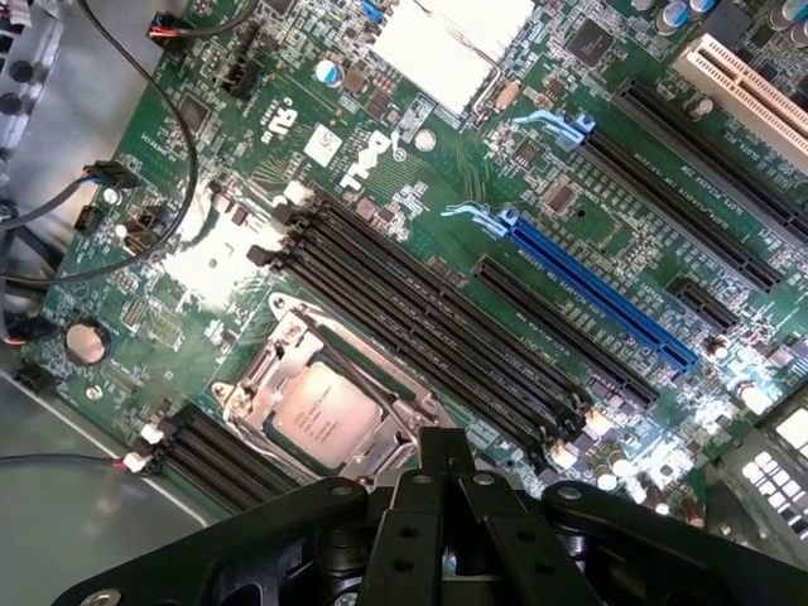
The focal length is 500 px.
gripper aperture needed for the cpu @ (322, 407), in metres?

Roughly 0.04 m.

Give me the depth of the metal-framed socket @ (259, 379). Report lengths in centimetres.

Roughly 23 cm.

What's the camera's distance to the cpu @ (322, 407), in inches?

Roughly 9 in.

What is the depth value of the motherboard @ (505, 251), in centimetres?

Roughly 20 cm.

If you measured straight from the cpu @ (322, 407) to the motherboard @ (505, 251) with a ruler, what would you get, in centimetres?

Roughly 11 cm.

